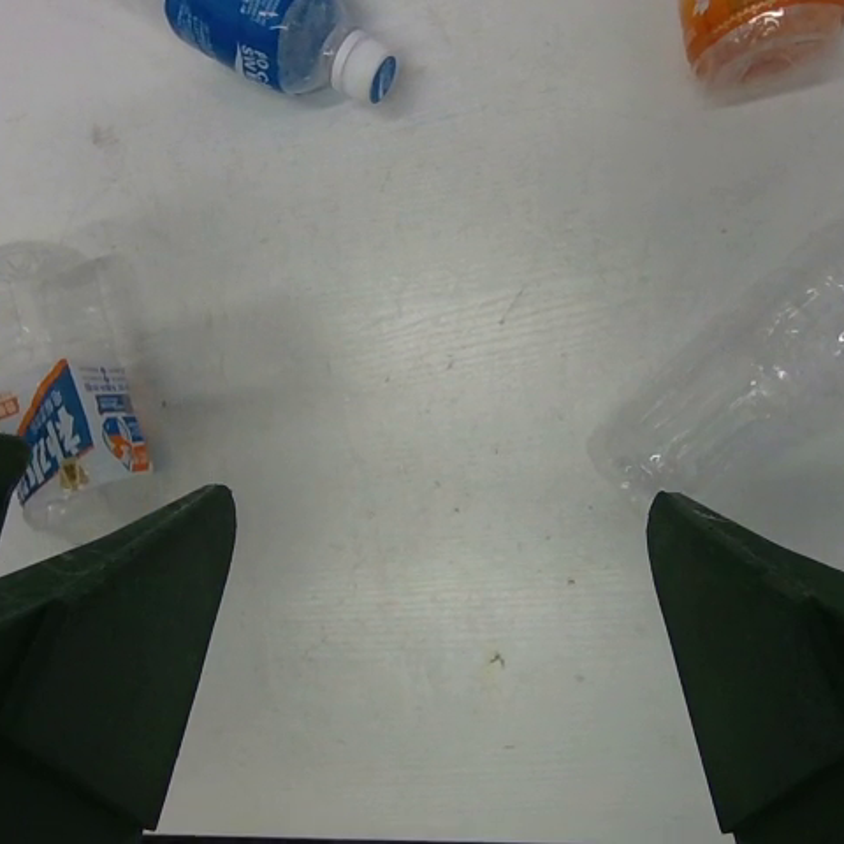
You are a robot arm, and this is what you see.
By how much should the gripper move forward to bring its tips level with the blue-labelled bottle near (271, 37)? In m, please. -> 0.273 m
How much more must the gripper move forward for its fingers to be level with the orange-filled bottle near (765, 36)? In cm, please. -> 22.3 cm
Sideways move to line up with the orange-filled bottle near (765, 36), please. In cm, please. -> 13.3 cm to the right
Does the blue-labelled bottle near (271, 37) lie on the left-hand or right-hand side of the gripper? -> Left
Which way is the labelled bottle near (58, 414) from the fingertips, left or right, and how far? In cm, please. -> 20.4 cm to the left
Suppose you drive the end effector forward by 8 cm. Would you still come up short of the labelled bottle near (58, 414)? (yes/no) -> Yes
